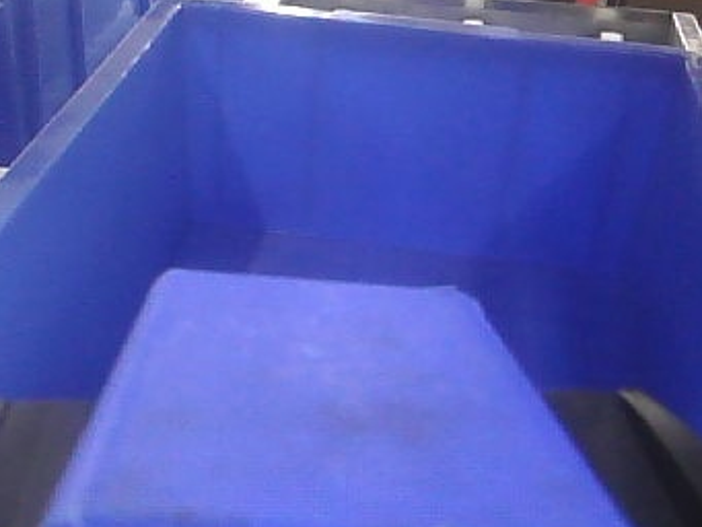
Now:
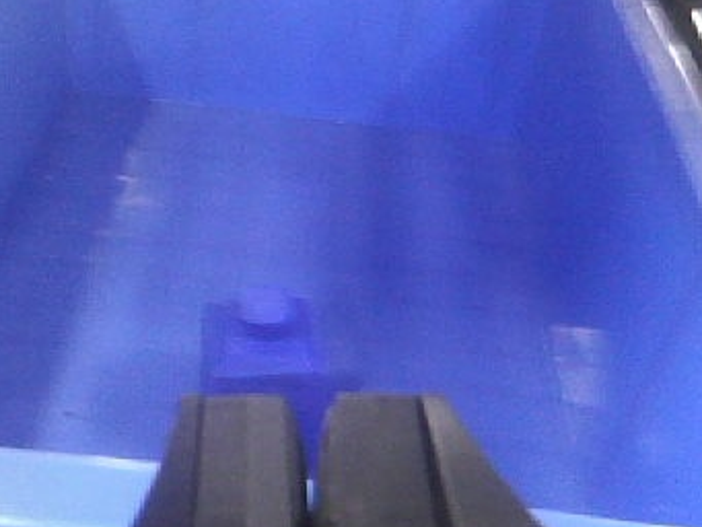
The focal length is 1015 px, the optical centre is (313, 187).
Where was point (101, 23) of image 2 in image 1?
[222, 159]
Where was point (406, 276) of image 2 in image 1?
hidden
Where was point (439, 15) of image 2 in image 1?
[545, 153]
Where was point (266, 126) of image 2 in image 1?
[376, 257]
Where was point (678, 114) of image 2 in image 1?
out of view
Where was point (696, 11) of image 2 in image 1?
out of view
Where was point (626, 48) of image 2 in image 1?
out of view
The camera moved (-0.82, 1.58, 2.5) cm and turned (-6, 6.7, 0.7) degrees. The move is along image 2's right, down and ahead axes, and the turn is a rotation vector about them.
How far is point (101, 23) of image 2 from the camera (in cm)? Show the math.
Match in image 1: (222, 159)
Lens distortion: small
Without the rotation = (222, 159) rotated by (6, -6.7, -0.7) degrees = (98, 52)
Disparity in y = 52 − 23 = 29 px
Pixels from centre = 52 − 187 = -135 px
Depth = (focal length × move down − pixels from centre × move ahead) ÷ disparity = (1015 × 1.58 − (-135) × 2.5) ÷ 29 = (1603.7 − (-337.5)) ÷ 29 = 1941.2 ÷ 29 = 66.9 cm
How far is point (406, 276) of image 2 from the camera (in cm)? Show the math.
Match in image 1: hidden, so can't triangulate
Estimated depth ≈ 57.2 cm
